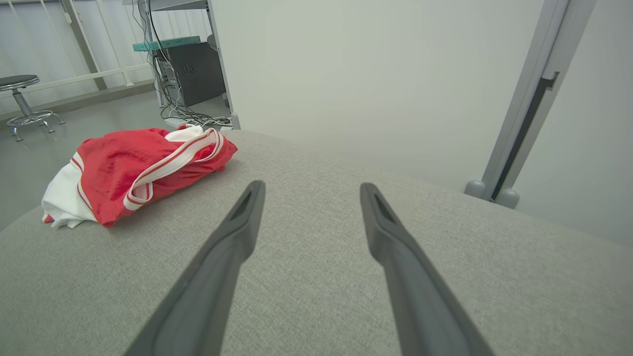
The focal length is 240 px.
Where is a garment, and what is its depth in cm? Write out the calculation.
Pixel: (134, 171)
Edges: (113, 132), (149, 203)
Apparent size = √((149 - 113)² + (203 - 132)²) = 80 px
Real size ≈ 10.1 cm
Depth = focal length · real size / apparent size = 240 · 10.1 / 80 = 30.3 cm
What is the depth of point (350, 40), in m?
0.633
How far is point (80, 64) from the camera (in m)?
2.170
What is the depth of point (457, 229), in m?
0.285
